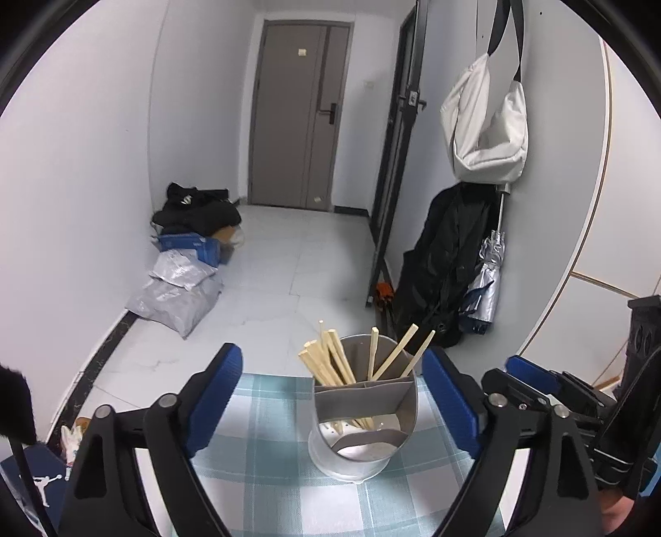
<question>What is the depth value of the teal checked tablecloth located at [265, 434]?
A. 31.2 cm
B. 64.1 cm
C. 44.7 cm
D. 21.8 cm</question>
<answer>A.</answer>
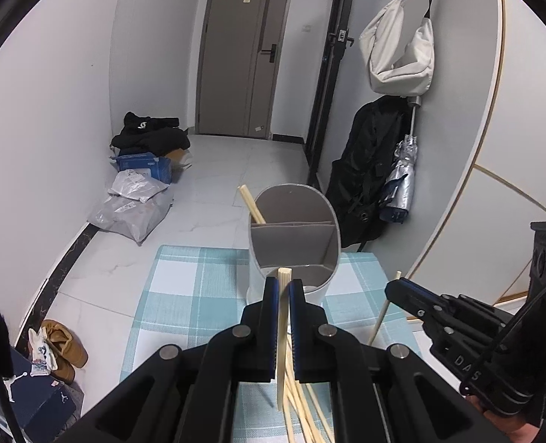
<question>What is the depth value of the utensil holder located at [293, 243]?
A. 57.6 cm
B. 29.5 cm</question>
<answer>B.</answer>
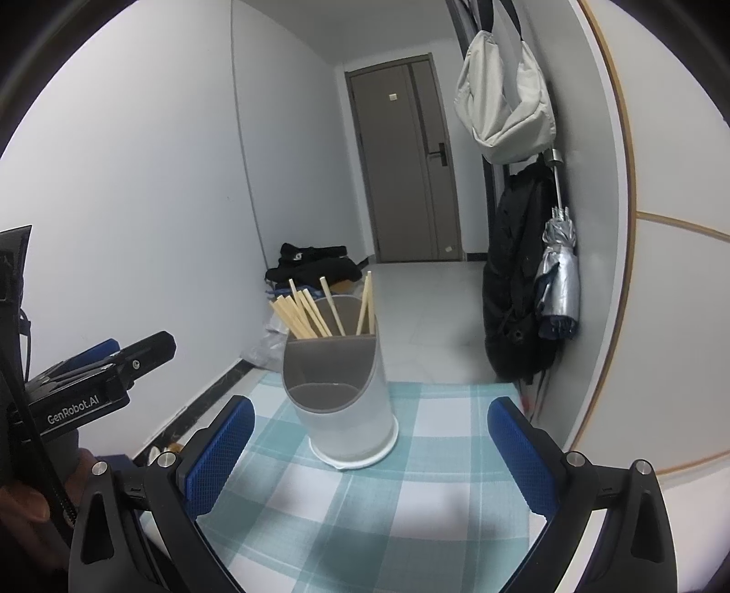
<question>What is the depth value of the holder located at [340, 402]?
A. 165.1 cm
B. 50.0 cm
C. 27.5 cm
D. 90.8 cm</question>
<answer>C.</answer>
